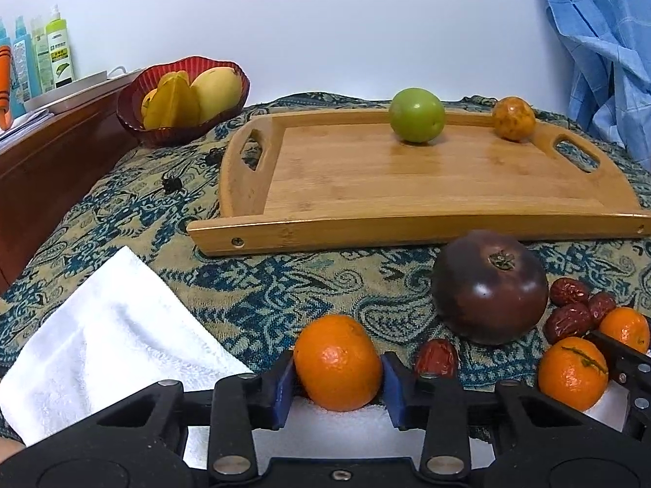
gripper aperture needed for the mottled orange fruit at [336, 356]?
Somewhere near 32 millimetres.
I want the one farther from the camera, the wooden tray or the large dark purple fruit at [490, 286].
The wooden tray sits farther back.
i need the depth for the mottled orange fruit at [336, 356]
Depth: 133 millimetres.
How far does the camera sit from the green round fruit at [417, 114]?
Somewhere near 334 millimetres.
